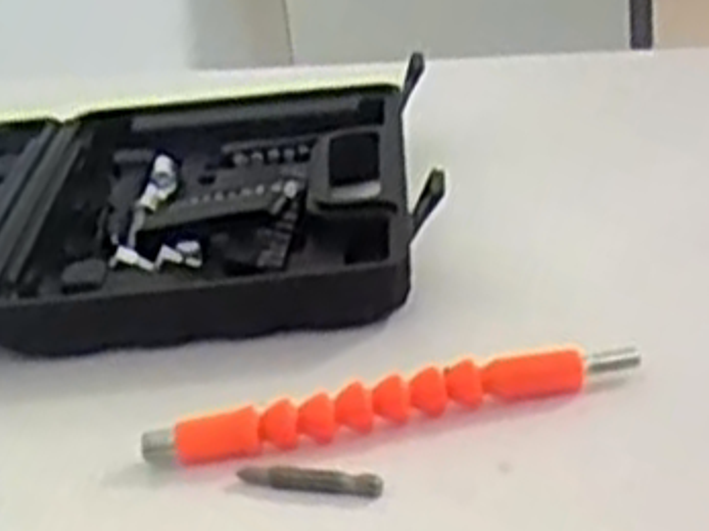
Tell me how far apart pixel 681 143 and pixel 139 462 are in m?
0.377

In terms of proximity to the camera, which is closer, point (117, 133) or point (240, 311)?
point (240, 311)

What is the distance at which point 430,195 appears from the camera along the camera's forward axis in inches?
20.40

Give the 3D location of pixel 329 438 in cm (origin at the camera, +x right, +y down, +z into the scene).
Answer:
(-0.8, 5.7, 45.1)

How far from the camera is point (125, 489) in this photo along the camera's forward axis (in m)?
0.448

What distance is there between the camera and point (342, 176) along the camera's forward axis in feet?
2.052

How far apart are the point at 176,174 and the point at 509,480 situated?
10.72 inches

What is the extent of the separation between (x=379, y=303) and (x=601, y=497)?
135 millimetres

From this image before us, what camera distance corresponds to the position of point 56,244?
0.593m

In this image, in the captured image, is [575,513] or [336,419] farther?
[336,419]

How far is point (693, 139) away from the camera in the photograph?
2.342ft

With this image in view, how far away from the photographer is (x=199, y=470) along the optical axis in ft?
1.475

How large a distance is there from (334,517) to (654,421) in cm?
11.4

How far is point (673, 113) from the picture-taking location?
2.378 feet

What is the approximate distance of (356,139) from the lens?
0.622 meters

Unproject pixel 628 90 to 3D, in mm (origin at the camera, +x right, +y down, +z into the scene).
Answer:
(150, -95, 741)

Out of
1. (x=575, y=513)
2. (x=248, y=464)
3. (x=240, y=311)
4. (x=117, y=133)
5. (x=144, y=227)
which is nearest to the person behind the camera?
(x=575, y=513)

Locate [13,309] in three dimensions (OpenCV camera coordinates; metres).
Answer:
(-0.127, 0.016, 0.515)

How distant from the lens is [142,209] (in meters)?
0.605

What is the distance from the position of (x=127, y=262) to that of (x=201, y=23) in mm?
1043

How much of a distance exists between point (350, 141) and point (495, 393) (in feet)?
0.643

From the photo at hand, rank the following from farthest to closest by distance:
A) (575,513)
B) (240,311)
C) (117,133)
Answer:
(117,133), (240,311), (575,513)
